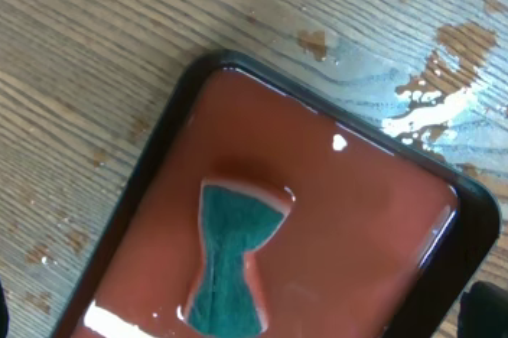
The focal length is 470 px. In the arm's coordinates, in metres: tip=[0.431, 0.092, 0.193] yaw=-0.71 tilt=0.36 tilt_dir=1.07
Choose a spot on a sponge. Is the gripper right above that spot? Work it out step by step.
Sponge: at (243, 207)
Spot straight below the gripper: (257, 161)
Error right in the image ≈ -0.006 m
Error up in the image ≈ -0.022 m
Image right, in the arm's axes = (cos(yaw), sin(yaw)) = (cos(-0.71), sin(-0.71)) = (0.758, -0.652)
Image up, in the arm's axes = (-sin(yaw), cos(yaw)) = (0.652, 0.758)
Move = error right × image right + error up × image up = -0.006 × (0.758, -0.652) + (-0.022) × (0.652, 0.758) = (-0.019, -0.013) m
Target = tip + move = (0.431, 0.092) + (-0.019, -0.013) = (0.412, 0.079) m
Length of the move = √((-0.019)² + (-0.013)²) = 0.023 m
Lined up (within 0.02 m)? 0.023 ≥ 0.02, so no
